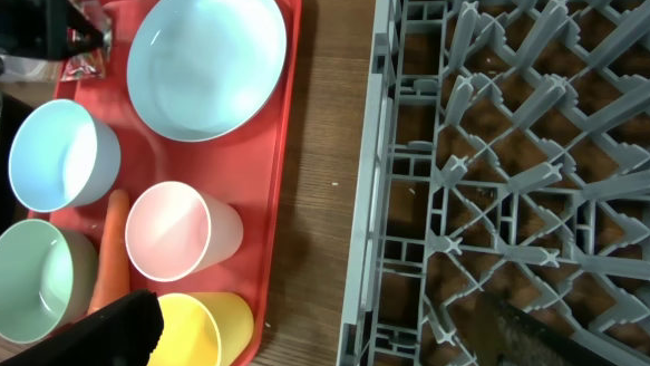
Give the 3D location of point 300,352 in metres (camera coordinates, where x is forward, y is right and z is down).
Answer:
(0.323, -0.022, 0.150)

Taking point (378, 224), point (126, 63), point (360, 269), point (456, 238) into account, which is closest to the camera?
point (360, 269)

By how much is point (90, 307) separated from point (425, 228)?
1.060 feet

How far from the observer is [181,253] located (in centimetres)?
30.1

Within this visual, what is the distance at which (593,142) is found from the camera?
292mm

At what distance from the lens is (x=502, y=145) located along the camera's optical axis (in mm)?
306

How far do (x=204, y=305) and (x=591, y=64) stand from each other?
35.7cm

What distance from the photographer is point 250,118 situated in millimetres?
363

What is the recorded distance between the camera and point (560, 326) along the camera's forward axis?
281 millimetres

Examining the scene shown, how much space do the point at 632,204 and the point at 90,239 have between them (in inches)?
19.79

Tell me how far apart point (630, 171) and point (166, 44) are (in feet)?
1.46

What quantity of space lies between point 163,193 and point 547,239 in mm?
302

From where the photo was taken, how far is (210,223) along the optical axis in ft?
0.89

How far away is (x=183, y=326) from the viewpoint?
0.31 m

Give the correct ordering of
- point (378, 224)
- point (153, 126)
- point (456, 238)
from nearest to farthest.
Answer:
point (378, 224)
point (456, 238)
point (153, 126)

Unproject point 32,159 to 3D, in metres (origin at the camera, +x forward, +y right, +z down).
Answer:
(0.386, -0.325, -0.027)

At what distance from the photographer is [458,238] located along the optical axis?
0.975 feet

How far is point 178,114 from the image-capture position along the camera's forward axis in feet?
1.25

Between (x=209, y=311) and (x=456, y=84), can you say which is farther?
(x=209, y=311)

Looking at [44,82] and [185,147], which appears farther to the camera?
[44,82]

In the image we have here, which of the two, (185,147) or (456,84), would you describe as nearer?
(456,84)

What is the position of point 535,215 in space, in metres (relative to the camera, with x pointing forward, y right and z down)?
(0.287, 0.164, 0.026)

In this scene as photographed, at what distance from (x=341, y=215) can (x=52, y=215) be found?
338 mm
